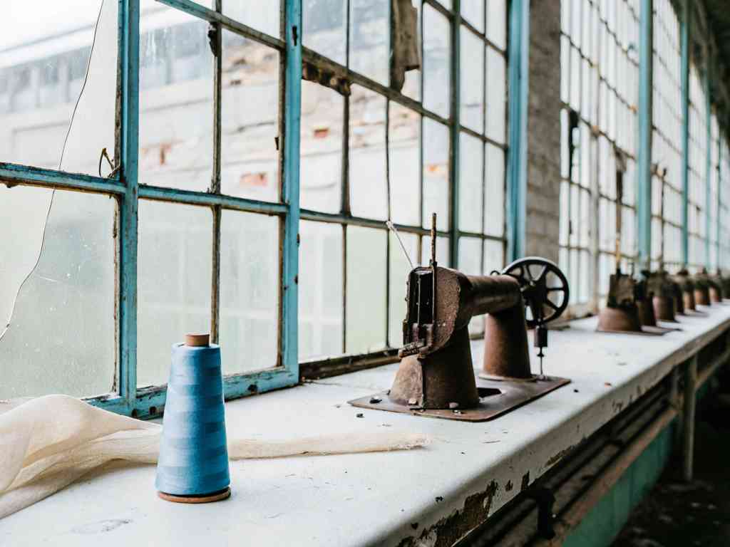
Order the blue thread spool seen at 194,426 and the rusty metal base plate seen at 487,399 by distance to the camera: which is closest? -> the blue thread spool
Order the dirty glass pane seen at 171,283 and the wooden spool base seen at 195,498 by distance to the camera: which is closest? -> the wooden spool base
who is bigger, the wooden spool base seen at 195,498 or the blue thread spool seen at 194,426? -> the blue thread spool
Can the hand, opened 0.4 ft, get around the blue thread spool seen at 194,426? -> yes
